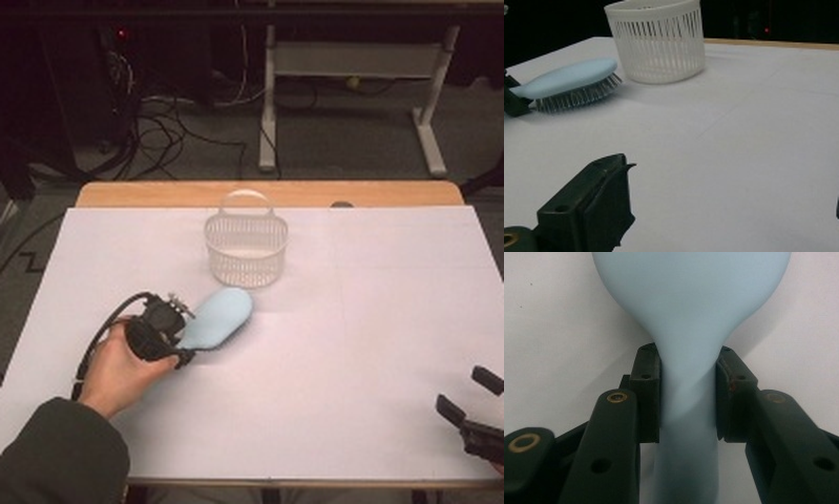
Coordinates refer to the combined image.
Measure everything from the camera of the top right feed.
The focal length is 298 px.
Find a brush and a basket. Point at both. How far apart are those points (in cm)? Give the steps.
Brush: at (549, 82), depth ≈ 34.4 cm
Basket: at (656, 37), depth ≈ 36.1 cm
Offset in the image plane ≈ 13.5 cm
Depth offset = 36.1 − 34.4 = 1.7 cm
Straight-line distance = √(offset in the image plane² + depth offset²) = √(13.5² + 1.7²) = 13.6 cm
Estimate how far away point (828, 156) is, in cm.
23.1
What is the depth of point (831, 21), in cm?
154.5
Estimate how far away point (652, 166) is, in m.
0.249
